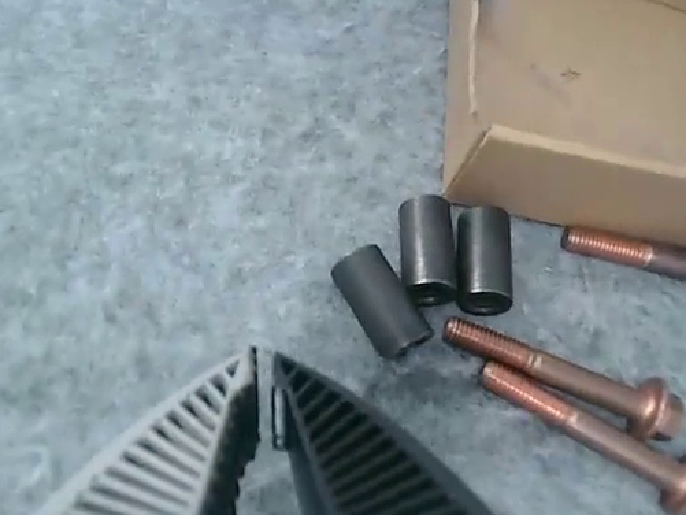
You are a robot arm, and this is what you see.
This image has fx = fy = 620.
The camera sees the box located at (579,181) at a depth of 0.200 meters.
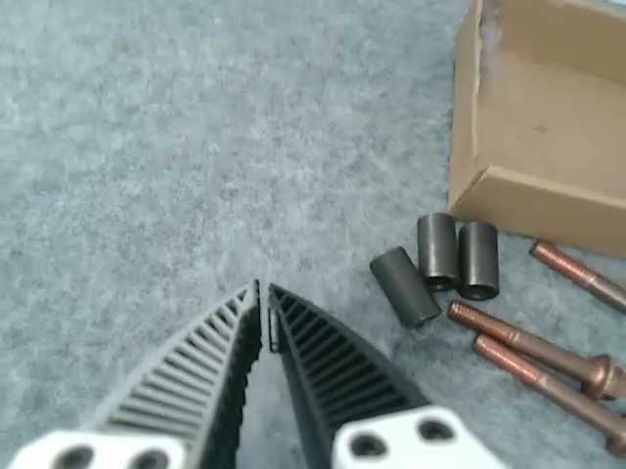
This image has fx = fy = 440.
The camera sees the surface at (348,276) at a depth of 0.197 meters.
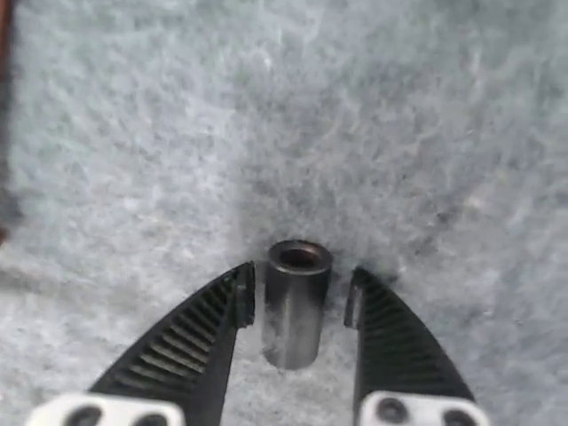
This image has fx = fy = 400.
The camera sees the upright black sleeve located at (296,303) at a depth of 0.109 meters.
